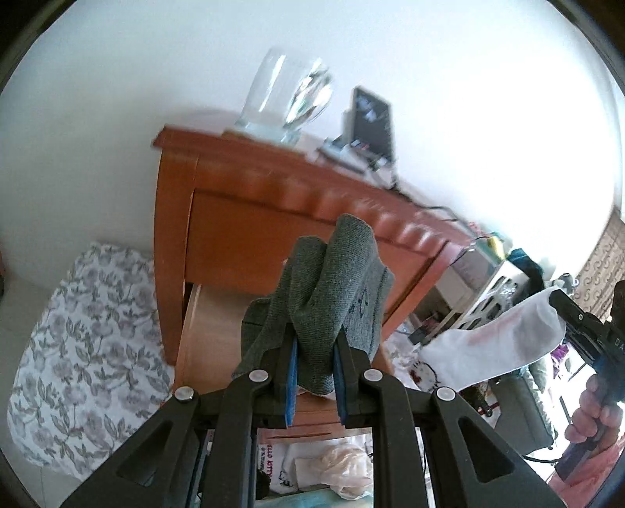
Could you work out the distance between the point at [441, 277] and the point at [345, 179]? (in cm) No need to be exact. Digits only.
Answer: 82
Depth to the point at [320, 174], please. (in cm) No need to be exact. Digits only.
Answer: 24
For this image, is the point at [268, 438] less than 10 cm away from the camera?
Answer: No.
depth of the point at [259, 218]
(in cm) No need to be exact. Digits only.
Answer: 29
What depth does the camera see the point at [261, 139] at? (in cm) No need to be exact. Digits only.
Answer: 23
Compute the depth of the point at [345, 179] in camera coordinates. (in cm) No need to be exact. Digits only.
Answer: 25
